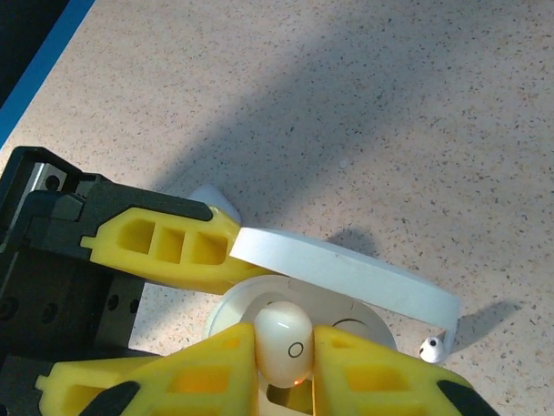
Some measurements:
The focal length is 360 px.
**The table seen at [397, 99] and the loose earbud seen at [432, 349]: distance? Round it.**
8 inches

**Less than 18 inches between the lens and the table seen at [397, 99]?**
yes

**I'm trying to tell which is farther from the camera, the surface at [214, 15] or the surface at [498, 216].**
the surface at [214, 15]

